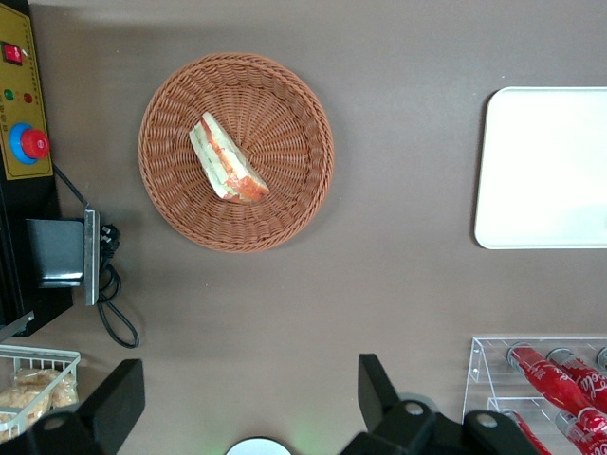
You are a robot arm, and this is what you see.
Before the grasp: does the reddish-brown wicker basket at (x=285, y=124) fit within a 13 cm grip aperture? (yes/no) no
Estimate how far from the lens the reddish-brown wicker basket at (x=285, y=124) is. 58.5 cm.
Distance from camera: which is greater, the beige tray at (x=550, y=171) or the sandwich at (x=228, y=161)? The beige tray is the farther one.
